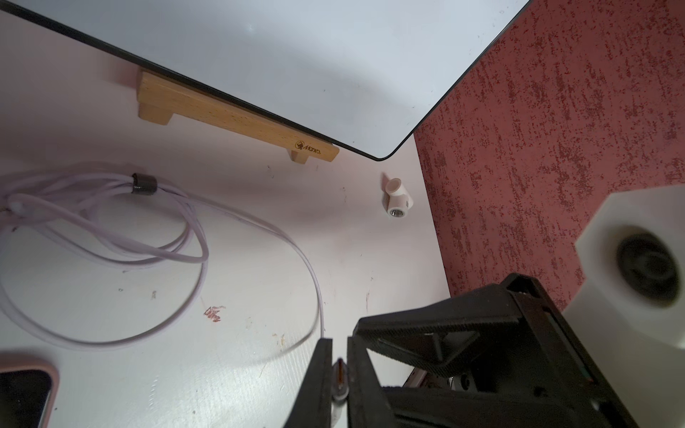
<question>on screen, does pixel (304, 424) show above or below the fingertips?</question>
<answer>Below.</answer>
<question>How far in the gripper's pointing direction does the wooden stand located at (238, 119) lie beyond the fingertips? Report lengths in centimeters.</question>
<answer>Approximately 15.7cm.</answer>
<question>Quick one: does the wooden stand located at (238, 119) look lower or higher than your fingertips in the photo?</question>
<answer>Higher.</answer>
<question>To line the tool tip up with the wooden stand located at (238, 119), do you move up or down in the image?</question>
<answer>Up.</answer>
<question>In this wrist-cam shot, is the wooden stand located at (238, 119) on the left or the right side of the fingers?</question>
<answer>Left.</answer>
